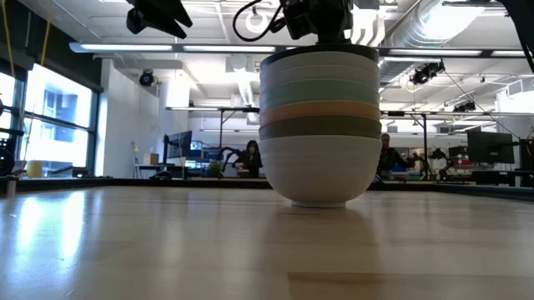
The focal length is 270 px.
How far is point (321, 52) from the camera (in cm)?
41.8
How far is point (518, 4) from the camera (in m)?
0.407
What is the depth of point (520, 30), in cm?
42.1
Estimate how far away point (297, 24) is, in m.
0.476
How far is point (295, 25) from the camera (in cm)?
47.7
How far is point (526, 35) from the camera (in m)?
0.413
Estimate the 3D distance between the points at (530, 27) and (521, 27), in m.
0.015
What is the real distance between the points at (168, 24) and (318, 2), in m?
0.261
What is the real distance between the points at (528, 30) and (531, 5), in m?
0.035
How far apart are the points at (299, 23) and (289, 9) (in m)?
0.031
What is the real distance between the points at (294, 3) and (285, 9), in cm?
1.9
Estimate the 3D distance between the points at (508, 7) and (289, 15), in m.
0.343
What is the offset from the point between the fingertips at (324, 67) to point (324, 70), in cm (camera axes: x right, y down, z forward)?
0.2, 0.2, 1.0
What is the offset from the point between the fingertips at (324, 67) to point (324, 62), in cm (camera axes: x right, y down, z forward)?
-0.3, -0.4, -1.3
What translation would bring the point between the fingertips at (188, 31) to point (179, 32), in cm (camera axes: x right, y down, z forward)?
-1.9, -0.2, 0.9
